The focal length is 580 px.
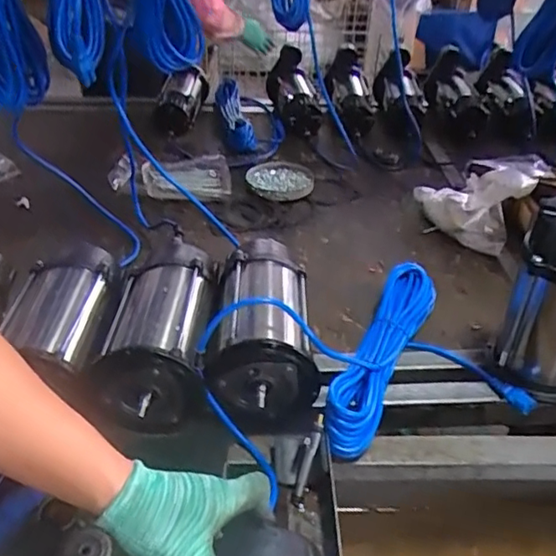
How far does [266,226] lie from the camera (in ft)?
3.685

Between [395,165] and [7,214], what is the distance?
787 mm

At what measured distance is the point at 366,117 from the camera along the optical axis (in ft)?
4.465

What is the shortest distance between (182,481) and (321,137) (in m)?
1.053

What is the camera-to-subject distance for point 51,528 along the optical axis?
139.7 centimetres

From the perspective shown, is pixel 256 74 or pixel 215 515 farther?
pixel 256 74

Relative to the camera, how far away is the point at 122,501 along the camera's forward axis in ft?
1.470

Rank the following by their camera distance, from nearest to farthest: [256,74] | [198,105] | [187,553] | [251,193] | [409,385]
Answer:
[187,553], [409,385], [251,193], [198,105], [256,74]

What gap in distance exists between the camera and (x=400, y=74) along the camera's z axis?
1.297 metres

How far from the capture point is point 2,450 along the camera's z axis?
429 mm

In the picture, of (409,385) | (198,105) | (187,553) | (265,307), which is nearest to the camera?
(187,553)

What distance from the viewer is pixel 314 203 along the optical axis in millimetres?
1143

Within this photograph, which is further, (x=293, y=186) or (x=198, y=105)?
(x=198, y=105)

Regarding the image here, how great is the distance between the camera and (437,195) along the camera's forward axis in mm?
1112

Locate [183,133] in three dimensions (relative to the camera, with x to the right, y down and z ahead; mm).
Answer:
(-227, -348, 1389)

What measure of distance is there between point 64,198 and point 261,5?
1.795 meters

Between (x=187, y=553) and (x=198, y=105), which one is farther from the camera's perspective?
(x=198, y=105)

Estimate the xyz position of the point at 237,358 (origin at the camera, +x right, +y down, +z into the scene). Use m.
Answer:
(-0.047, 0.094, 0.671)

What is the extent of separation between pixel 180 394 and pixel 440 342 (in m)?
0.412

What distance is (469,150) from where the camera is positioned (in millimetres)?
1386

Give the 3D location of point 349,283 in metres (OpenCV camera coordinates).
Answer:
(0.123, 0.009, 0.991)

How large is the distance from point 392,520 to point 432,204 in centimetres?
58.4

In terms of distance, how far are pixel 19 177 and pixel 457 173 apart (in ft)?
3.047
